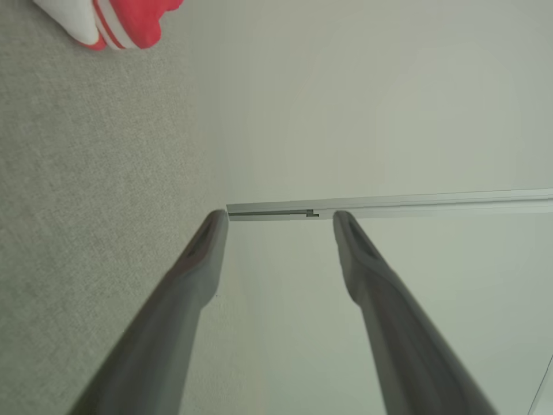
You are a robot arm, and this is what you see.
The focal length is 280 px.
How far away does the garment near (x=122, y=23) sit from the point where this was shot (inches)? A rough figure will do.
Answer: 6 inches
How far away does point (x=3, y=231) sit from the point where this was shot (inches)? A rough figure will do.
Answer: 5 inches
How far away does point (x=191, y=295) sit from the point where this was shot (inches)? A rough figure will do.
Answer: 3 inches
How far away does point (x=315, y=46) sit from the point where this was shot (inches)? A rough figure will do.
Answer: 22 inches
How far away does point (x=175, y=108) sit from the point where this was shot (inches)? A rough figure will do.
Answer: 11 inches
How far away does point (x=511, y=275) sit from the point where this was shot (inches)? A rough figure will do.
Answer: 26 inches
